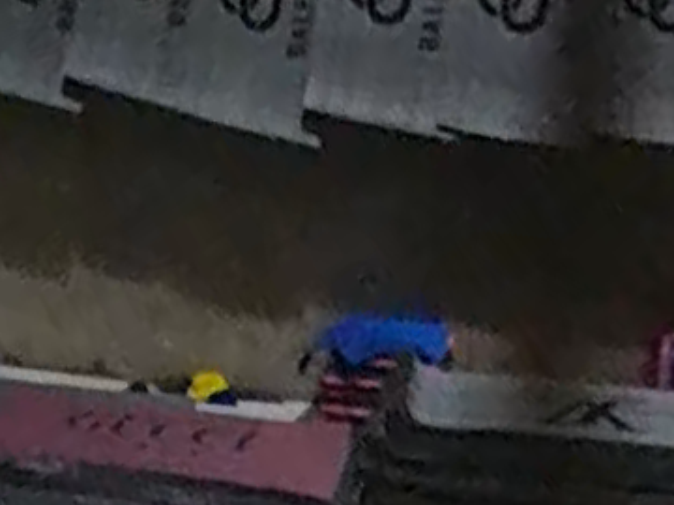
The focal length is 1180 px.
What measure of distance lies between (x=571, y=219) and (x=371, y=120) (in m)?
0.34

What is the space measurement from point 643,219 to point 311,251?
0.52 meters

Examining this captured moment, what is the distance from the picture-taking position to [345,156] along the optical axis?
6.190 feet

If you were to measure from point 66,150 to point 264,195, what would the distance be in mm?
410

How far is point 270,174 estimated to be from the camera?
193.5 centimetres

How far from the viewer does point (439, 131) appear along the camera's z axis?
1.85m

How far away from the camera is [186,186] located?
204.0 centimetres

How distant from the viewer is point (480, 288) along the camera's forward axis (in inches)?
76.51

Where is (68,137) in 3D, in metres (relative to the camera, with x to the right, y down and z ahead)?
(-0.482, -0.208, 2.094)

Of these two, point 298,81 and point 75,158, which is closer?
point 298,81

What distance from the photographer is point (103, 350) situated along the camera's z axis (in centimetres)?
218.5

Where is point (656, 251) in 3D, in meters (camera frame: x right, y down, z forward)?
(0.480, 0.000, 1.869)

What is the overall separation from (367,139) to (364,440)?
61.3 cm

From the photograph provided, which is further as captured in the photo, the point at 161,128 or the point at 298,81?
the point at 161,128

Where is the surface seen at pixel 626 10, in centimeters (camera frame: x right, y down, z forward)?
(39.7, -33.5, 172.0)

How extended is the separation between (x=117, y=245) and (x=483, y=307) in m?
0.69

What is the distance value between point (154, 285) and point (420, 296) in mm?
497

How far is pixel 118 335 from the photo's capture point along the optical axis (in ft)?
7.13

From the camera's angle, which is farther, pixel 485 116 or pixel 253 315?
pixel 253 315

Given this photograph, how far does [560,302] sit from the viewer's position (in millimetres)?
1918

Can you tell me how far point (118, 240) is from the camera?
216.5cm
